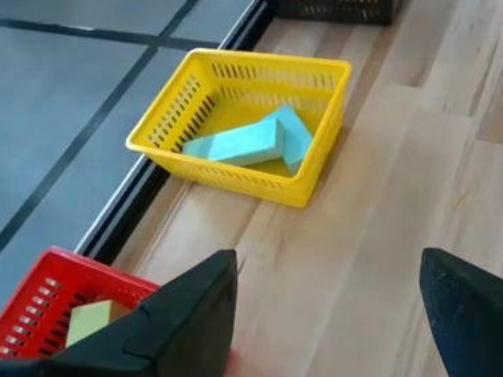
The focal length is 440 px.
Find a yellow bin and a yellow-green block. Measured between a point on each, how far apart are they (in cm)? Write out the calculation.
Yellow bin: at (228, 86), depth ≈ 39.8 cm
Yellow-green block: at (94, 314), depth ≈ 29.2 cm
Difference across the image ≈ 19.5 cm
Depth difference = 39.8 - 29.2 = 10.6 cm
Total distance = √(difference across the image² + depth difference²) = √(19.5² + 10.6²) = 22.2 cm
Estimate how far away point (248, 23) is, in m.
0.452
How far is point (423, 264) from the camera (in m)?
0.106
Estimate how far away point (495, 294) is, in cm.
7.8
